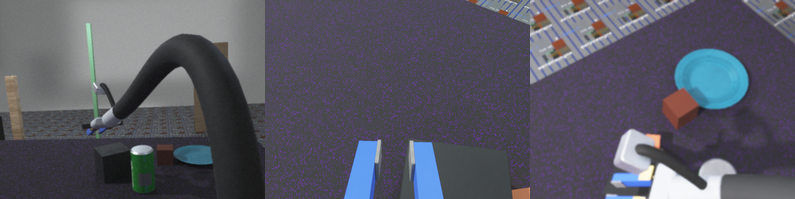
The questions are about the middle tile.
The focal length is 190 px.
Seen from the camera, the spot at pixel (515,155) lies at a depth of 0.263 m.
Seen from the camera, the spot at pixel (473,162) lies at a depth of 0.181 m.
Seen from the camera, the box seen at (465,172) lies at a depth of 0.177 m.
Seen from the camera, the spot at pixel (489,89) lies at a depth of 0.320 m.
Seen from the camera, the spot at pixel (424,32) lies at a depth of 0.403 m.
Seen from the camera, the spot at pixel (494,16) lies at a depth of 0.407 m.
